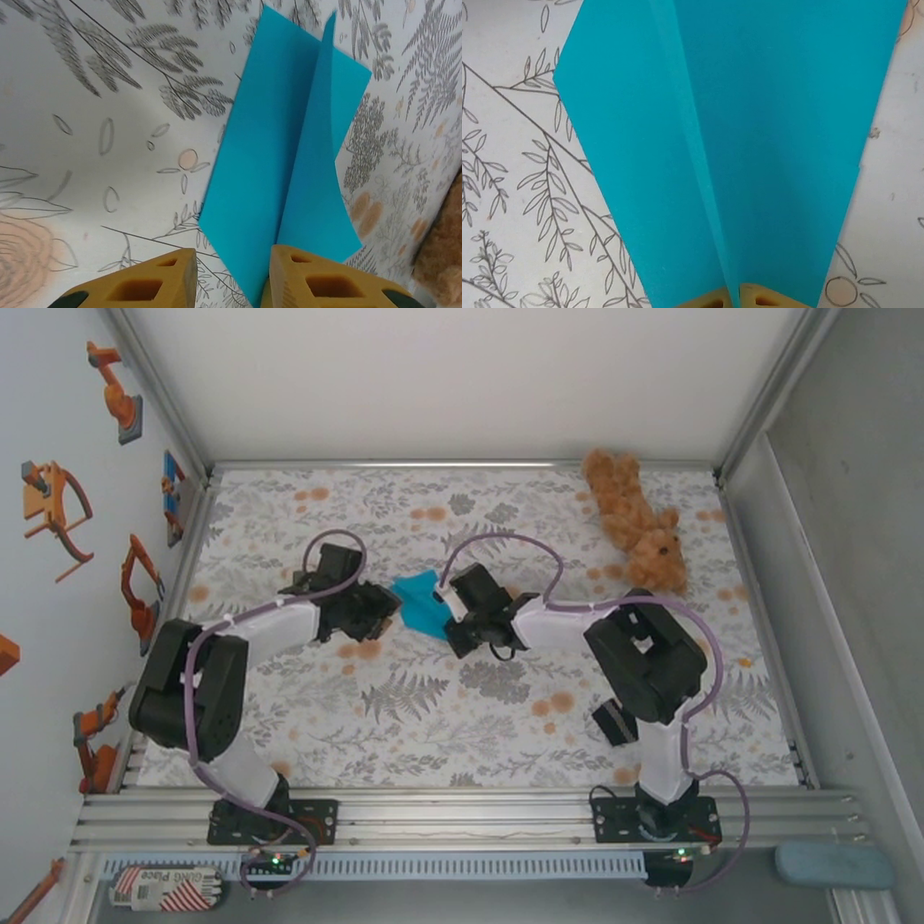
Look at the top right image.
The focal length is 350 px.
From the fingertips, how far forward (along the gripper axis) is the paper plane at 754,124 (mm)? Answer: Close to 29 mm.
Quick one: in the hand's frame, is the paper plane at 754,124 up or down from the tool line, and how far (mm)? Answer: About 41 mm up.
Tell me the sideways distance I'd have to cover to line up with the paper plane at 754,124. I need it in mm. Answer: Roughly 4 mm to the right.
